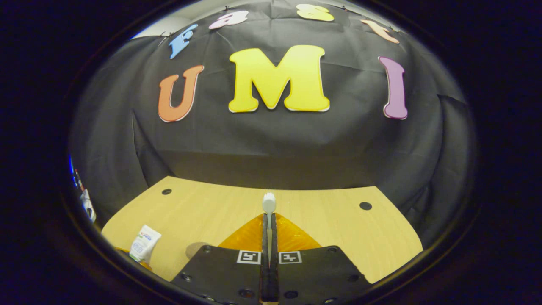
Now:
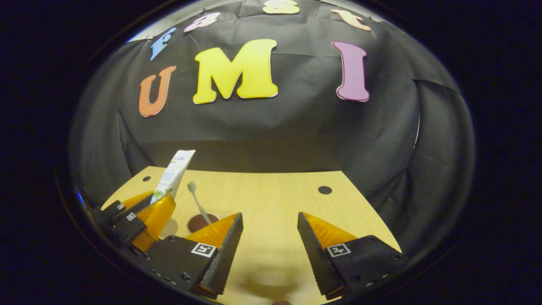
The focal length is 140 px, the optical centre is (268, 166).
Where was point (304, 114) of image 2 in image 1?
[352, 131]
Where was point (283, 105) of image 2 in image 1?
[334, 121]
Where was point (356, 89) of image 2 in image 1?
[398, 107]
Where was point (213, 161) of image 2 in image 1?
[250, 177]
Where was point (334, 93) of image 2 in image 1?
[381, 111]
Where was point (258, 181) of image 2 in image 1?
[302, 200]
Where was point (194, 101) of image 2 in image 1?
[231, 109]
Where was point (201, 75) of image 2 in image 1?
[239, 79]
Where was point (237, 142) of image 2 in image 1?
[282, 157]
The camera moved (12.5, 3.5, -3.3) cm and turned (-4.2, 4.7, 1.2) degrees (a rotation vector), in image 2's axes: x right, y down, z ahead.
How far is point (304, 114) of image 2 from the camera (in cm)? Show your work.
Same point in image 1: (352, 131)
Lens distortion: too large to triangulate
Estimated depth ≈ 44.1 cm
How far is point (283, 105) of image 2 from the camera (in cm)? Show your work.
Same point in image 1: (334, 121)
Lens distortion: too large to triangulate
Estimated depth ≈ 43.3 cm
